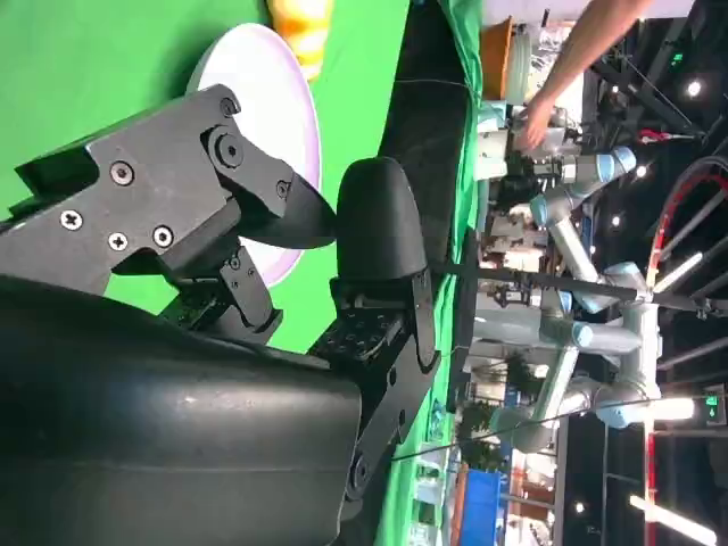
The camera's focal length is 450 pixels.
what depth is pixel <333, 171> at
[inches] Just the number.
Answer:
20.4
